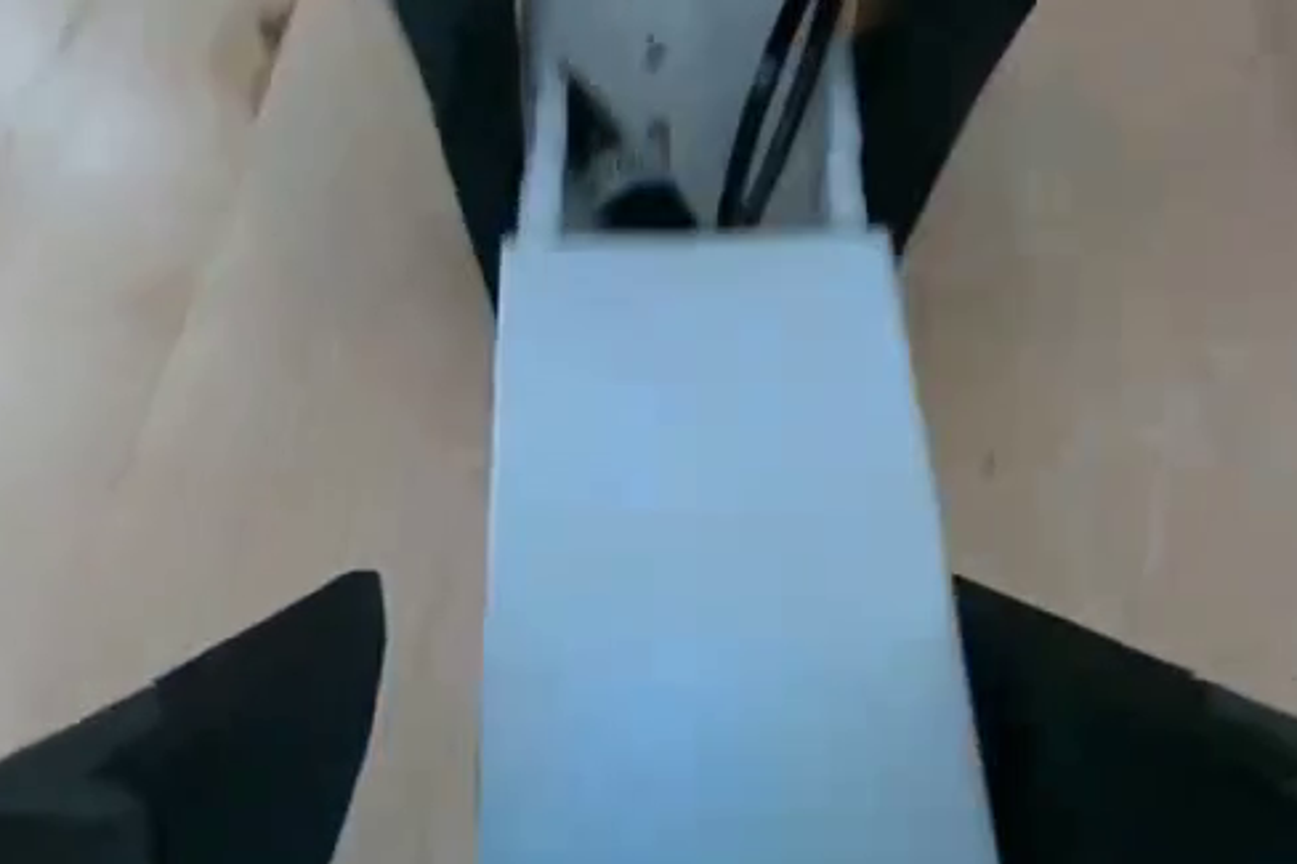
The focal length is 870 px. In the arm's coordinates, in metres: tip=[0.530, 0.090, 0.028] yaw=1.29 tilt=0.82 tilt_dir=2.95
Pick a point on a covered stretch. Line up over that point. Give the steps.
Covered stretch: pixel (716, 586)
Spot straight below the gripper: (644, 628)
Error right in the picture ≈ 0.007 m
Error up in the picture ≈ -0.001 m
Picture right, in the arm's axes = (cos(yaw), sin(yaw)) = (cos(1.29), sin(1.29)) = (0.277, 0.961)
Picture up, in the arm's axes = (-sin(yaw), cos(yaw)) = (-0.961, 0.277)
Move = error right × picture right + error up × picture up = 0.007 × (0.277, 0.961) + (-0.001) × (-0.961, 0.277) = (0.003, 0.006) m
New position = tip + move = (0.530, 0.090) + (0.003, 0.006) = (0.533, 0.096) m
Length of the move = √(0.003² + 0.006²) = 0.007 m
Lined up before moving (within 0.02 m)? 0.007 < 0.02, so yes
